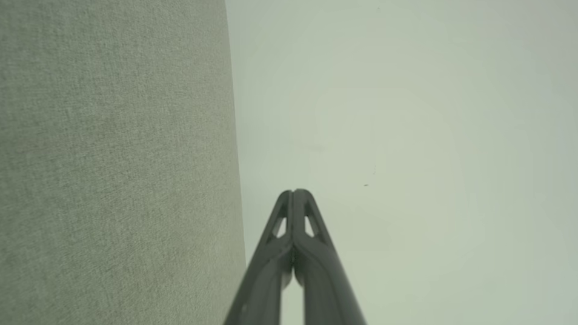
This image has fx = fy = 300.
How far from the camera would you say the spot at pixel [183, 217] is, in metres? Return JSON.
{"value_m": 0.304}

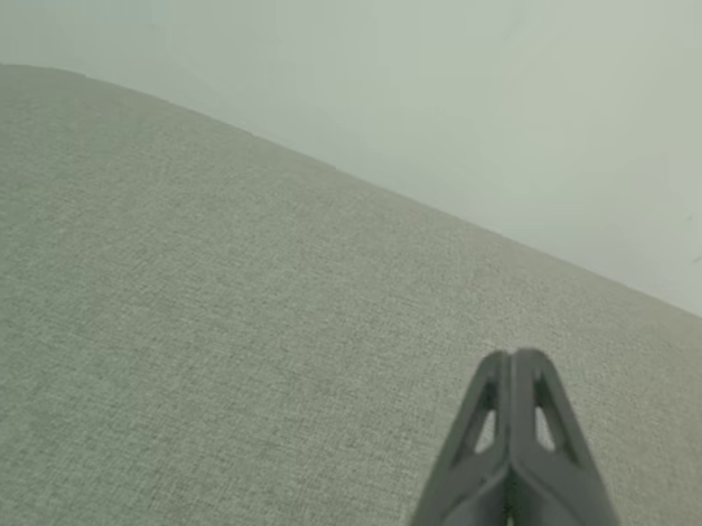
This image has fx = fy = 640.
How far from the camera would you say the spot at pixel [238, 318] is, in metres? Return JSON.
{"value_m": 0.297}

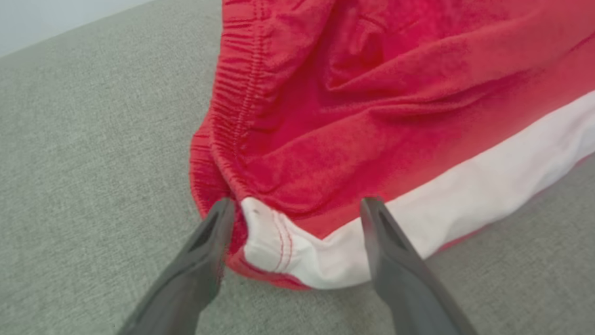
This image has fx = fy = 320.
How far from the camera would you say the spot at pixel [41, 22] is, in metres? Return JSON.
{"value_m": 0.406}

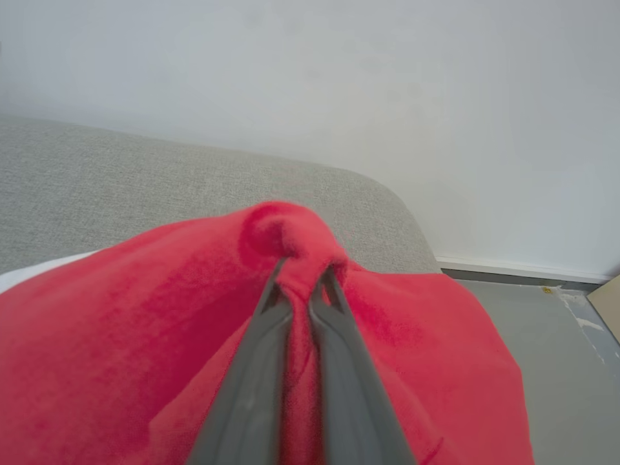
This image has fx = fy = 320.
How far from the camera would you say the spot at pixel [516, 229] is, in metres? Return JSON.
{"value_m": 0.603}

